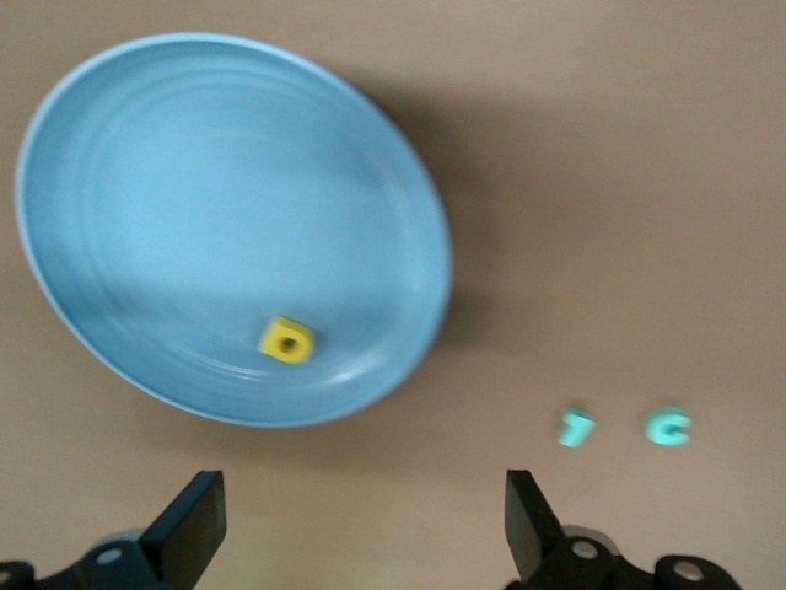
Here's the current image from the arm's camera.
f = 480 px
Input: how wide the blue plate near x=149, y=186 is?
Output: About 19 centimeters
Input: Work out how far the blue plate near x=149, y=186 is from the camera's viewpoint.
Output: About 23 centimeters
